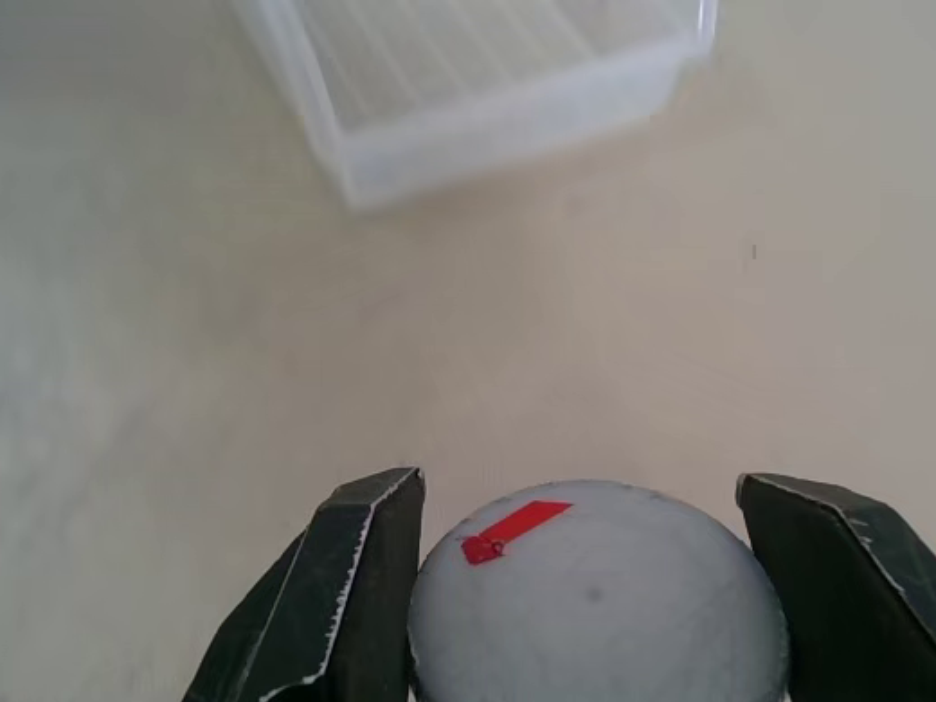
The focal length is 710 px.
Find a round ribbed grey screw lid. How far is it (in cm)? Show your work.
Position in the image: (600, 630)
Edge pixels: (416, 667), (785, 632)
Apparent size = sqrt((785 - 416)^2 + (667 - 632)^2) = 371 px
Actual size: about 4.2 cm
Distance from the camera = focal length * actual size / apparent size = 710 * 4.2 / 371 = 8.0 cm
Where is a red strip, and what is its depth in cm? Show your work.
Position in the image: (485, 548)
Edge pixels: (467, 556), (563, 502)
Apparent size = sqrt((563 - 467)^2 + (556 - 502)^2) = 110 px
Actual size: about 1.4 cm
Distance from the camera = focal length * actual size / apparent size = 710 * 1.4 / 110 = 9.0 cm
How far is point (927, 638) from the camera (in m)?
0.061
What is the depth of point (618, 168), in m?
0.181
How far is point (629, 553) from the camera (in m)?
0.085
